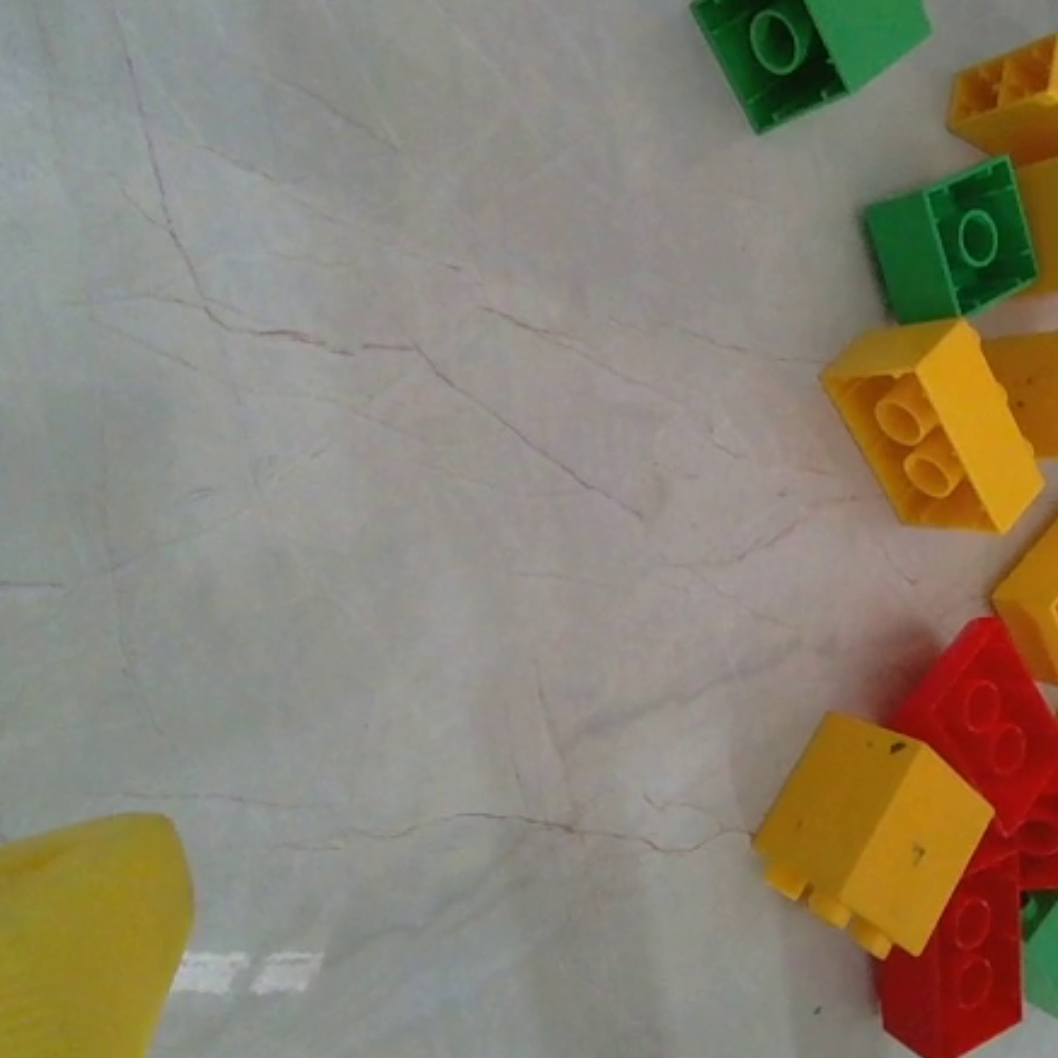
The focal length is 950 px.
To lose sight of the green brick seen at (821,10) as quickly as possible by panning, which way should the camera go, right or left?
Left.
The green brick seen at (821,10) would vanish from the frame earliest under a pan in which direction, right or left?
Left.
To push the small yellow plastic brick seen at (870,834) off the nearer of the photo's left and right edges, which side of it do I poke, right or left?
Left.
